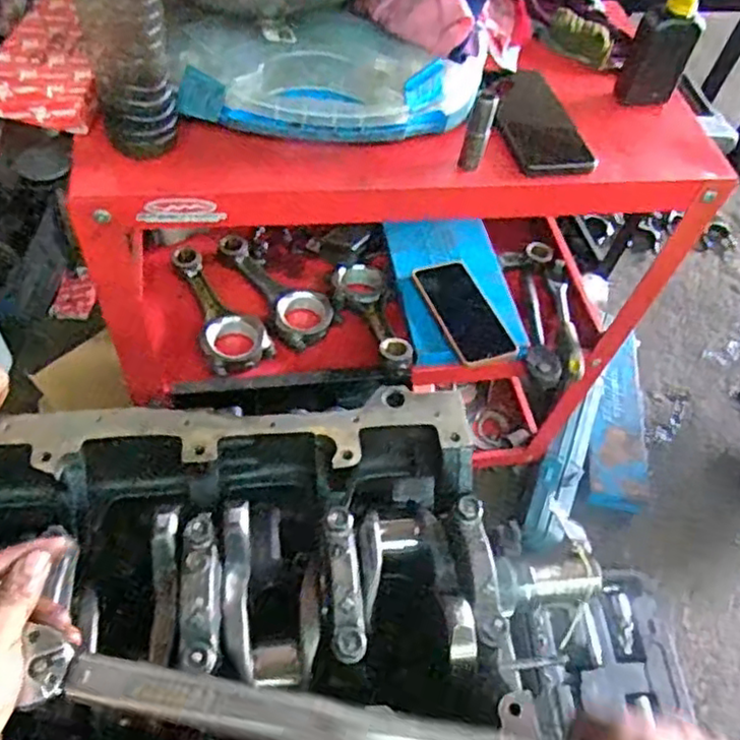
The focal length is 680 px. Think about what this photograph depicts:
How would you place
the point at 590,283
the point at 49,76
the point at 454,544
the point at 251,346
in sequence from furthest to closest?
the point at 590,283 > the point at 251,346 > the point at 49,76 > the point at 454,544

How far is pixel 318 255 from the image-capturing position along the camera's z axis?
1031mm

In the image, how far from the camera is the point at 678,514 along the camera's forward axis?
4.123ft

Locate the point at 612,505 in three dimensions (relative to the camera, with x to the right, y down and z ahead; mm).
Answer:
(440, 246, 1236)

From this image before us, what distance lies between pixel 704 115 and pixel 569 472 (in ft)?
2.06

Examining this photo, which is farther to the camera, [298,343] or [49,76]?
[298,343]

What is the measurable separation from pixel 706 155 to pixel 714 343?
93.1 cm

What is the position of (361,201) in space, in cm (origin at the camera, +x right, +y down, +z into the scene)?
(-0.8, -16.1, 65.3)

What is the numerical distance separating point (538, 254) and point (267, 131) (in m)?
0.56

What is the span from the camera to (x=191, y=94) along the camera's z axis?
585 mm

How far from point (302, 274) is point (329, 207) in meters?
0.37

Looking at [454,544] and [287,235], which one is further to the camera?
[287,235]

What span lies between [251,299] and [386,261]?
0.834 ft

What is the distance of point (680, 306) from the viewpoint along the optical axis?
1.59m

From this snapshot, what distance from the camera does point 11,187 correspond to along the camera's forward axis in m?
1.20

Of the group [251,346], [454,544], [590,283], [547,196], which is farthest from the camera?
[590,283]

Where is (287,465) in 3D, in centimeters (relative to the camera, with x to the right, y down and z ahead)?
(-7.2, 8.2, 58.9)

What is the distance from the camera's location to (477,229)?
1018mm

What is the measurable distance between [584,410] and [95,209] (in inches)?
36.07

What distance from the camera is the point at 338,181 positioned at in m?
0.65

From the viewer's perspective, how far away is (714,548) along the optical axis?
1241mm

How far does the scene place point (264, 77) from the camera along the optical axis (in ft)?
1.96

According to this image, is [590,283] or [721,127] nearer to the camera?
[721,127]
